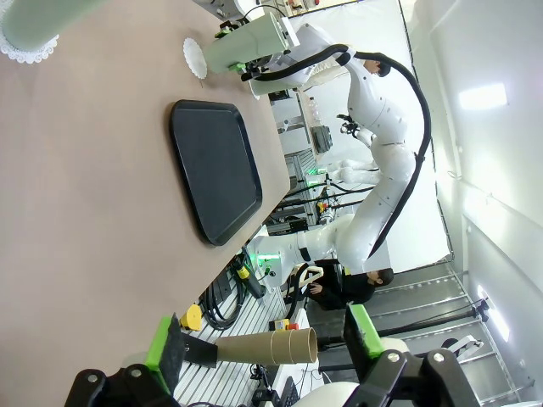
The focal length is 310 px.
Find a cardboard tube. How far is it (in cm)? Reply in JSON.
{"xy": [302, 338], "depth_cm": 64.7}
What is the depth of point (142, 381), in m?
0.084
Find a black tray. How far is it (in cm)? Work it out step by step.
Pixel: (208, 133)
Edge pixels: (199, 101), (236, 231)
Span in the image = √((236 - 199)² + (231 - 101)²) = 135 px
Real span ≈ 26.8 cm
Depth = focal length × real span / span in the image = 310 × 26.8 / 135 = 61.5 cm
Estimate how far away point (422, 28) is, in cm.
303.5
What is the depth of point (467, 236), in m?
3.488
